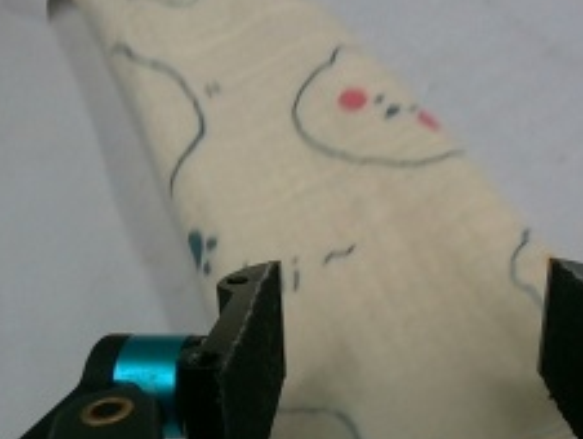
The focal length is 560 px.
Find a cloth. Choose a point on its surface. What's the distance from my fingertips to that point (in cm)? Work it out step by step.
Where the fingertips would meet: at (399, 316), depth: about 11.2 cm
Cloth: at (323, 182), depth: about 12.9 cm
Forward = object depth - fingertip depth = 12.9 - 11.2 = 1.7 cm
Right of the fingertips: about -1.6 cm
Down from the fingertips: about -3.0 cm
Total distance = sqrt(forward^2 + right^2 + down^2) = sqrt(1.7^2 + (-1.6)^2 + (-3.0)^2) = 3.8 cm
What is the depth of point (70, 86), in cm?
20.4
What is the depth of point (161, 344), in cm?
7.7
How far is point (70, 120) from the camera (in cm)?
19.3
